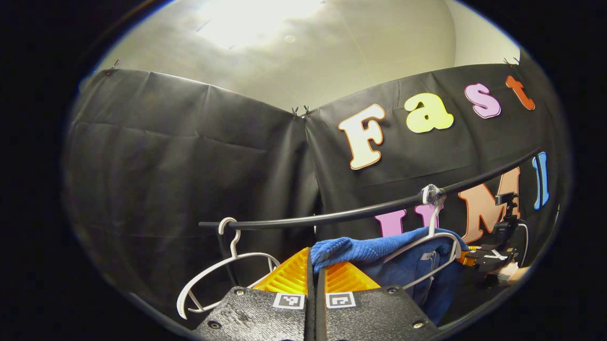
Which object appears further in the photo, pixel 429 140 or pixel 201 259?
pixel 429 140

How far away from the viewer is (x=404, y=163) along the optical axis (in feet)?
2.080

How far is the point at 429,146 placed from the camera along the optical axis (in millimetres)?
558

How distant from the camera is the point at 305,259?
0.117 m

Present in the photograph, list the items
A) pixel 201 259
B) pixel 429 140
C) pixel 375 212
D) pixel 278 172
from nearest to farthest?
pixel 375 212, pixel 201 259, pixel 429 140, pixel 278 172

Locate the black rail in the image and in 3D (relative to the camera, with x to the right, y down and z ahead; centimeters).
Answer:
[347,213], at (6.0, 6.9, 22.1)

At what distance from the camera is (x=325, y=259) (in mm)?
114

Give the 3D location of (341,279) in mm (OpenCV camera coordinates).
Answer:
(24, 84, 90)

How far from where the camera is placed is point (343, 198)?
32.55 inches

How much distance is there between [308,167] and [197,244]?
0.744 meters

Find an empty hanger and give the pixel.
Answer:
(215, 272)

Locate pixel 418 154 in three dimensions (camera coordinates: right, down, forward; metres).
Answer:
(0.480, -0.074, 0.591)

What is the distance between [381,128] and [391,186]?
31.5 centimetres

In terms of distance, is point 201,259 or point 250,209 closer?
point 201,259

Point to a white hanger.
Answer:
(432,227)

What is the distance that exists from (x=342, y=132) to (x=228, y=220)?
2.553 feet

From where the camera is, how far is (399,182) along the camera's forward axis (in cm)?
64.0

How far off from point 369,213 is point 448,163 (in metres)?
0.573

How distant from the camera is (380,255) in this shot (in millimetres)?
128

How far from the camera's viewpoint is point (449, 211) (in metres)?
0.467
